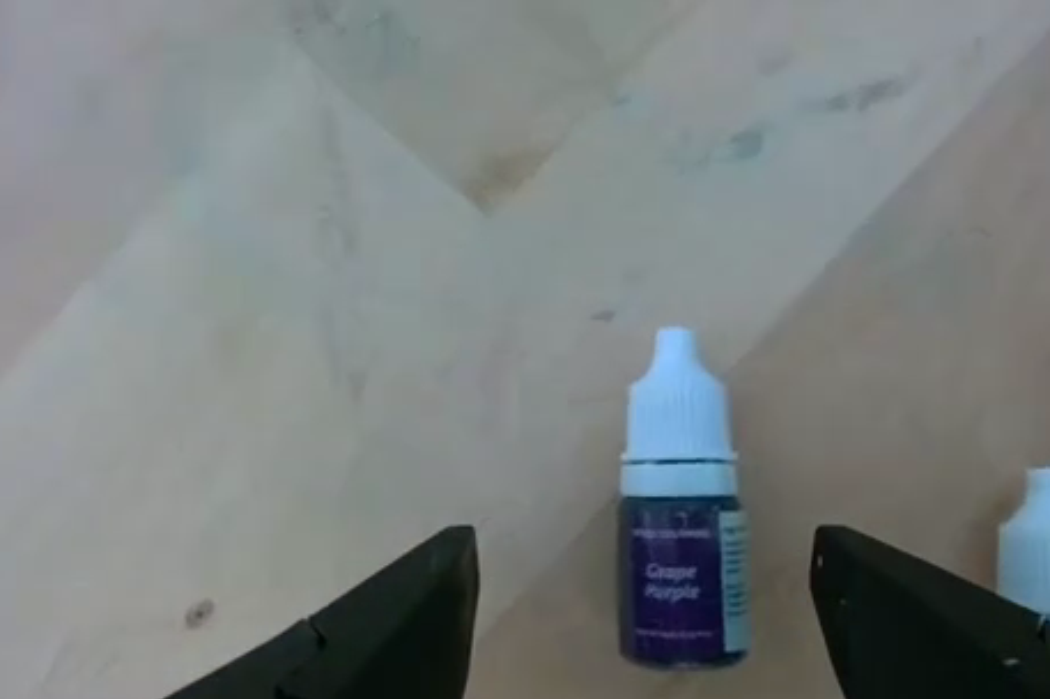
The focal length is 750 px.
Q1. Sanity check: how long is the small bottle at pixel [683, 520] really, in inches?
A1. 2.0 inches

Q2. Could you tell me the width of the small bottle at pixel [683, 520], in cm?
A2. 1.7 centimetres

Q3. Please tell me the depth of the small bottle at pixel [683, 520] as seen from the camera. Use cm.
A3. 10.4 centimetres

